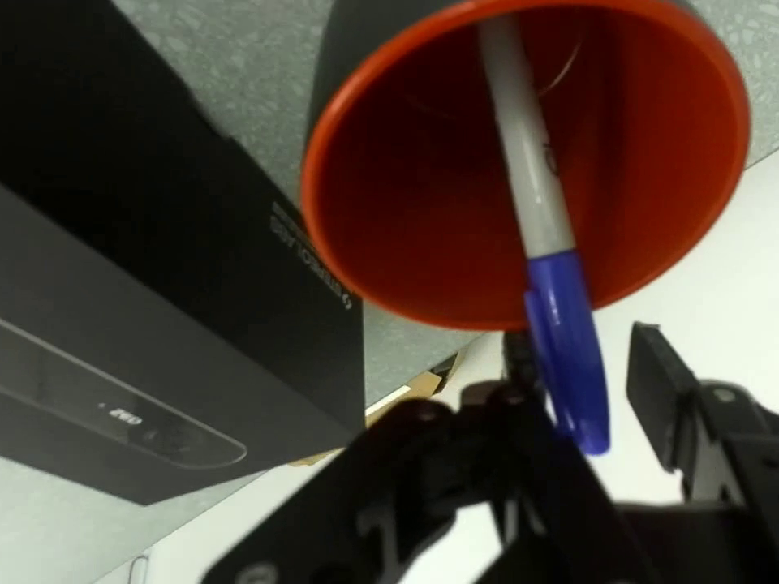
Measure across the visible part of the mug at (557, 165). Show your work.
True size ≈ 8.6 cm
Opposite edges: (304, 165), (744, 165)
Size in pixels = 744 − 304 = 440 px
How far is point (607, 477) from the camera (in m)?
0.56
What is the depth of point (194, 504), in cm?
44.3
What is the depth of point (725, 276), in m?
0.56
